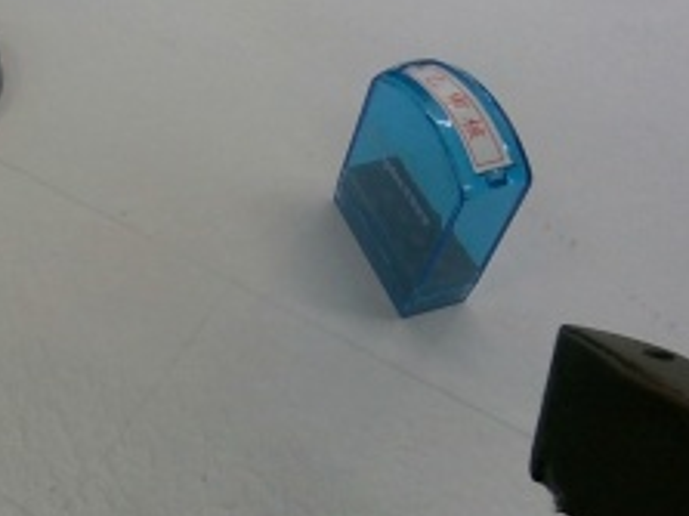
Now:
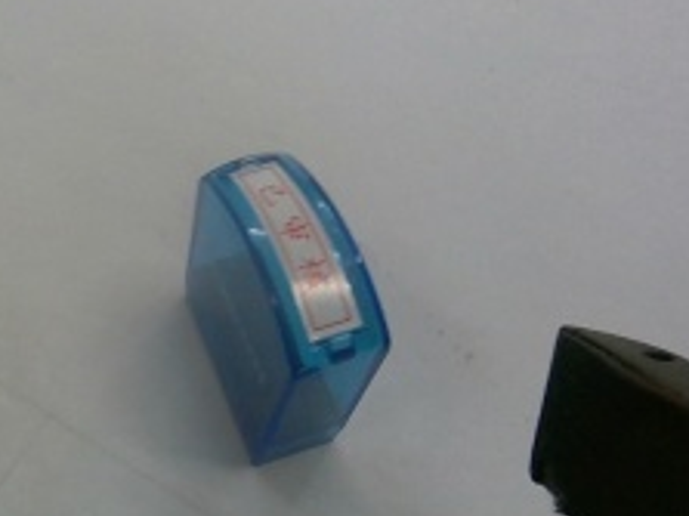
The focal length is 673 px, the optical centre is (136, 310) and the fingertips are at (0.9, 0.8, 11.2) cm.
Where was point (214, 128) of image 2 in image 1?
[349, 76]
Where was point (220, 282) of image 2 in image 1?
[370, 178]
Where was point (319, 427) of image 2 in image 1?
[458, 283]
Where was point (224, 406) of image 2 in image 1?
[373, 277]
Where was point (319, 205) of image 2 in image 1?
[474, 87]
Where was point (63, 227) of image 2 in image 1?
[228, 149]
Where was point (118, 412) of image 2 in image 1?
[288, 280]
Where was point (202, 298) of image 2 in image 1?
[351, 195]
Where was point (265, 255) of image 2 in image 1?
[435, 117]
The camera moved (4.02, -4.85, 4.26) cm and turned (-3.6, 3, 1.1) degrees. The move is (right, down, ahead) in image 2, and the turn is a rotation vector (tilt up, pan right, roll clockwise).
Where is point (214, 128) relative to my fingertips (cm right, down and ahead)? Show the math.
In image 1: (349, 76)
Lens distortion: small
Corrected for the turn = (349, 76) rotated by (3.6, -3, -1.1) degrees = (311, 28)
Shift in y = 28 - 128 = -100 px
Pixels from centre = 28 - 310 = -282 px
Depth = (focal length * move down - pixels from centre * move ahead) / shift = (673 * (-4.85) - (-282) * 4.26) / (-100) = (-3264.05 - (-1201.32)) / (-100) = -2062.73 / (-100) = 20.6 cm
Right of the camera = (x - centre x) * depth / focal length = (214 - 136) * 20.6 / 673 = 2.4 cm
Down from the camera = (y - centre y) * depth / focal length = (128 - 310) * 20.6 / 673 = -5.6 cm
Offset = (right, down, depth) - fingertips = (2.4, -5.6, 20.6) - (0.9, 0.8, 11.2) = (1.5, -6.4, 9.4) cm
If I closed now, would that point be between the fingertips? no
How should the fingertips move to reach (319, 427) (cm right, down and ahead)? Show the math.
In image 1: (458, 283)
Lens distortion: small
Corrected for the turn = (458, 283) rotated by (3.6, -3, -1.1) degrees = (416, 236)
Shift in y = 236 - 427 = -191 px
Pixels from centre = 236 - 310 = -74 px
Depth = (focal length * move down - pixels from centre * move ahead) / shift = (673 * (-4.85) - (-74) * 4.26) / (-191) = (-3264.05 - (-315.24)) / (-191) = -2948.81 / (-191) = 15.4 cm
Right of the camera = (x - centre x) * depth / focal length = (319 - 136) * 15.4 / 673 = 4.2 cm
Down from the camera = (y - centre y) * depth / focal length = (427 - 310) * 15.4 / 673 = 2.7 cm
Offset = (right, down, depth) - fingertips = (4.2, 2.7, 15.4) - (0.9, 0.8, 11.2) = (3.3, 1.9, 4.2) cm
If I closed now, would that point be between the fingertips? no
